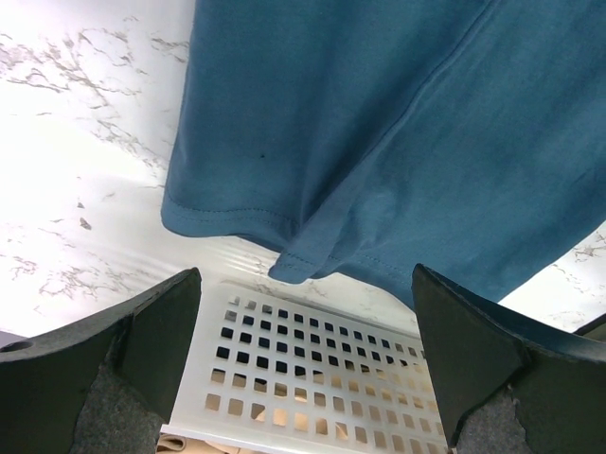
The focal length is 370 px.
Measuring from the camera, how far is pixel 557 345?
7.0 cm

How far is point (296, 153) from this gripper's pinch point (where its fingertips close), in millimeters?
58

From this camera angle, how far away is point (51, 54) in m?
0.155

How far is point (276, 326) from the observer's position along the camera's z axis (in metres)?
0.219

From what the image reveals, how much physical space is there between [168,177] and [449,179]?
5.36 inches

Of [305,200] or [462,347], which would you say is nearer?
[462,347]

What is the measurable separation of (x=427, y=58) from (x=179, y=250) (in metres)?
0.173

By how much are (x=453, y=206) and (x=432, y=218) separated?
0.012 metres

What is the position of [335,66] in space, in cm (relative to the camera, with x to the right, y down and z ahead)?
(1.0, -6.3, 14.4)

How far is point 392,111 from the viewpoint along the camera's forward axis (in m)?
0.152

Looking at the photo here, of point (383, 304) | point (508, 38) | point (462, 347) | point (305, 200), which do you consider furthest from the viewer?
point (383, 304)

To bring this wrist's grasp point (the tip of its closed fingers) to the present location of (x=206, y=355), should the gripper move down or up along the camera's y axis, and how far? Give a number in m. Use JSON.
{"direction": "down", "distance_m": 0.045}

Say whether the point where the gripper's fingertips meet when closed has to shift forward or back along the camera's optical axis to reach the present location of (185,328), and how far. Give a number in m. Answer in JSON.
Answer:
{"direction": "back", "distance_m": 0.019}

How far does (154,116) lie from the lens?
6.73 inches

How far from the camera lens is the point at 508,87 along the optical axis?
0.485 ft

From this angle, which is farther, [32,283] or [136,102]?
[32,283]

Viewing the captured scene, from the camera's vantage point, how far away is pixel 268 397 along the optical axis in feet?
0.575

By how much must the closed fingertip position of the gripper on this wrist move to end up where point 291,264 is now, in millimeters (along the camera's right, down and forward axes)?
(-7, -1, 30)

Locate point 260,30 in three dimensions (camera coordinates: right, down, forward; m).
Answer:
(-0.017, -0.072, 0.134)

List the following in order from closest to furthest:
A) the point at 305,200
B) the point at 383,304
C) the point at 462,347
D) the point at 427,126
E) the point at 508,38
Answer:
the point at 462,347 → the point at 508,38 → the point at 427,126 → the point at 305,200 → the point at 383,304

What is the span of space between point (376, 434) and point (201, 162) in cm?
15.5

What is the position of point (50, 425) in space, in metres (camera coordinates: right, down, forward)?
(-0.046, 0.035, 0.065)

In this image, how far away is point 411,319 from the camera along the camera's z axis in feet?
0.858

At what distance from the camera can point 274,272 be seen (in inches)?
7.20

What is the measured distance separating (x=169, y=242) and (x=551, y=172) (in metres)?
0.209

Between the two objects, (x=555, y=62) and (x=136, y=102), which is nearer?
(x=555, y=62)

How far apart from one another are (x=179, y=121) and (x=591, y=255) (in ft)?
0.762
